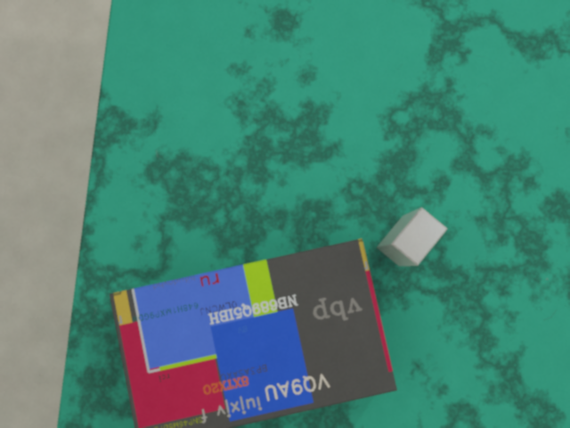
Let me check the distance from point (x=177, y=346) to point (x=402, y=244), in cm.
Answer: Around 13.3 cm
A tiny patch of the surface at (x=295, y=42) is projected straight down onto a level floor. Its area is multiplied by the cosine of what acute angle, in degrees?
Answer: Around 0°
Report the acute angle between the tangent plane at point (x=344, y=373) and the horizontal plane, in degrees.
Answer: Around 0°
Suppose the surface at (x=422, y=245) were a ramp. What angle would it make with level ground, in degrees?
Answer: Around 0°
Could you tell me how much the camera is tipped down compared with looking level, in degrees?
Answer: Around 85°
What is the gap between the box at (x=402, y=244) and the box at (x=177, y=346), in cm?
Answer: Around 1.2 cm
